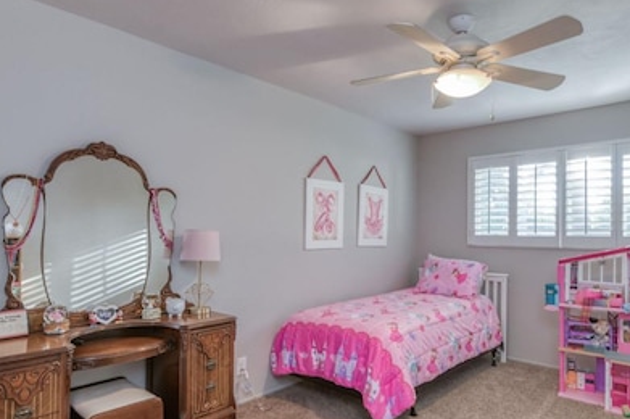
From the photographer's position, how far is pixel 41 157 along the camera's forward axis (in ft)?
8.69

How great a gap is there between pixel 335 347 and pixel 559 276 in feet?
6.66

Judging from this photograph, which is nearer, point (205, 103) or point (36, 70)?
point (36, 70)

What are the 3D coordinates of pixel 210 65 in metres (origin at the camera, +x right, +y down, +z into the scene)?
(-0.73, -1.04, 3.38)

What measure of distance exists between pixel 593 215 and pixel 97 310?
13.3 feet

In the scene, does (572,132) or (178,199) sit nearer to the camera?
(178,199)

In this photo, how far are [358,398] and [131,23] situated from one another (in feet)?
9.85

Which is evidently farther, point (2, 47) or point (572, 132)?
point (572, 132)

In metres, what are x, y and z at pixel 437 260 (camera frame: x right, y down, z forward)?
(1.36, 0.56, 4.59)

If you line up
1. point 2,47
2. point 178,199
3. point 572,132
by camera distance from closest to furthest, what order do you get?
point 2,47 < point 178,199 < point 572,132

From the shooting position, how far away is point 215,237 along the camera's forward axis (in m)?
3.00

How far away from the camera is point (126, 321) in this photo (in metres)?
2.73

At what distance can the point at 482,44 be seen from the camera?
216 centimetres

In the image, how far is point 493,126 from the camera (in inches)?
182

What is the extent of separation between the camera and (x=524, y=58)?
9.49 feet

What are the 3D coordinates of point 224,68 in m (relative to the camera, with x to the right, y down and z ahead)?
(-0.64, -1.04, 3.45)

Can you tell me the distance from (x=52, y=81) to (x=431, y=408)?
10.6 feet

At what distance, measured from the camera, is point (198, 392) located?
2643 millimetres

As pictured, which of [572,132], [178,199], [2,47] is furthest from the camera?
[572,132]

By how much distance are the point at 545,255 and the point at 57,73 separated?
4177 mm

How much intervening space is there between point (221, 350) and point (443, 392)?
6.23ft

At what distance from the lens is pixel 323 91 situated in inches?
152

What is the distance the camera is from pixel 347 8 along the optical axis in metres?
2.42
